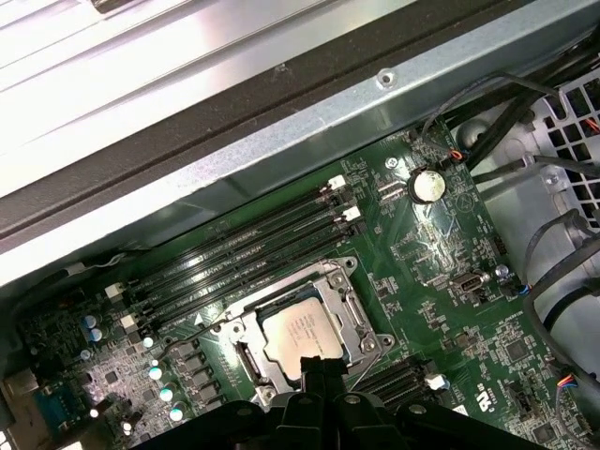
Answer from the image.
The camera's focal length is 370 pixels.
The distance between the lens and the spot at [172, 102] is 25 cm.
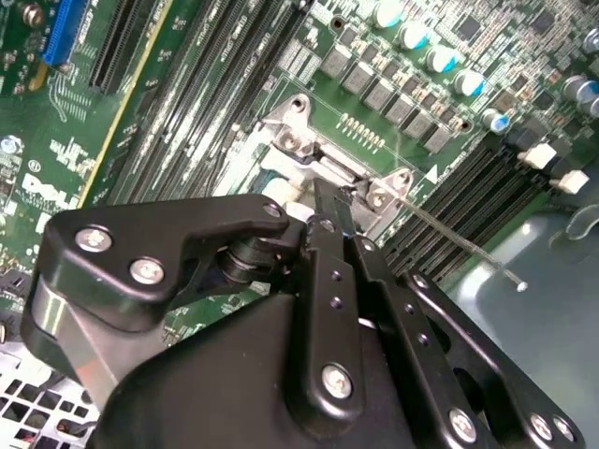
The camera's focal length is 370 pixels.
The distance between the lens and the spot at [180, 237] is 8 cm.
